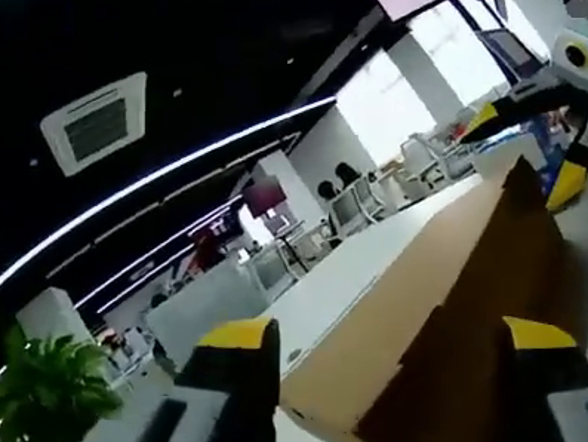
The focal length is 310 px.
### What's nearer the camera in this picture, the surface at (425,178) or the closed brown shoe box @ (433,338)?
closed brown shoe box @ (433,338)

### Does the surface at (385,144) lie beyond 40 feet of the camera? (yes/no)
No.

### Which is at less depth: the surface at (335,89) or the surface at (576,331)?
surface at (576,331)

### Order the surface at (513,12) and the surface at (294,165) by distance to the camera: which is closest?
surface at (513,12)

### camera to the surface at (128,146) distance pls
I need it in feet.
10.4

